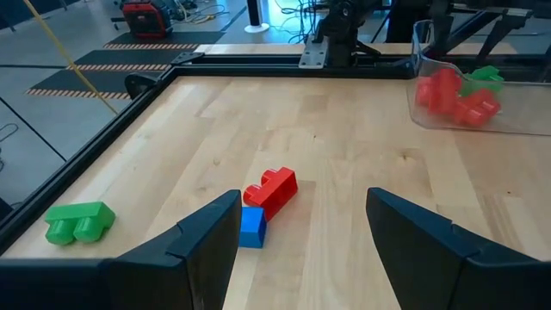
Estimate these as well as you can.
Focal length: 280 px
> Would the green block at <79, 220> have to move rightward in the image to sit directly above or below the small blue single-stud block at <253, 219>?
Yes
> After rotating the image 360 degrees, is the small blue single-stud block at <253, 219> on the left or right of the green block at <79, 220>?
Right
